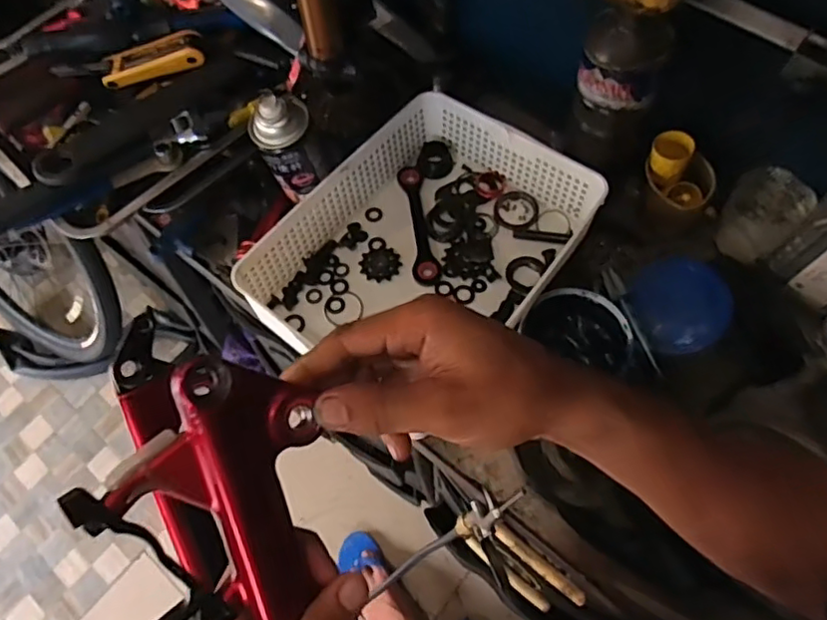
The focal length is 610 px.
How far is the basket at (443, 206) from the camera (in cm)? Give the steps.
Edges: (300, 354), (522, 132)
Actual size across the view ≈ 33.3 cm
Size in pixels = sqrt((522 - 300)^2 + (354 - 132)^2) = 314 px
Distance = focal length * actual size / size in pixels = 610 * 33.3 / 314 = 64.7 cm
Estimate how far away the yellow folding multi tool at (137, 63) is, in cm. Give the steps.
Edges: (88, 71), (202, 36)
Actual size across the view ≈ 14.4 cm
Size in pixels = sqrt((202 - 88)^2 + (71 - 36)^2) = 119 px
Distance = focal length * actual size / size in pixels = 610 * 14.4 / 119 = 73.8 cm
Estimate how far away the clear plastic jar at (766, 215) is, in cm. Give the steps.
Edges: (792, 172), (723, 254)
Actual size across the view ≈ 11.3 cm
Size in pixels = sqrt((792 - 723)^2 + (254 - 172)^2) = 107 px
Distance = focal length * actual size / size in pixels = 610 * 11.3 / 107 = 64.4 cm
